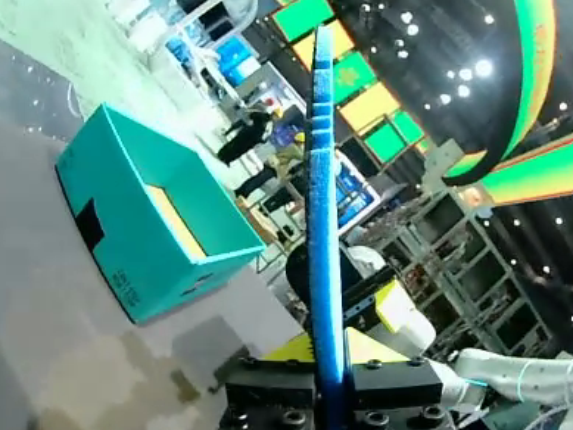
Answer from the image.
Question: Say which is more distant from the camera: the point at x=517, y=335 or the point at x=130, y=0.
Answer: the point at x=130, y=0

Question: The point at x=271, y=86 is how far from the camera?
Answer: 645 centimeters

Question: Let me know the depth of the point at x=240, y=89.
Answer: 647 centimeters

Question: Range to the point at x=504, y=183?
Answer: 458 centimeters

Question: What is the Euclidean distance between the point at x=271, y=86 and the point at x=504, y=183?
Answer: 516 centimeters

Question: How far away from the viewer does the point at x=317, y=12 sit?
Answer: 605 centimeters

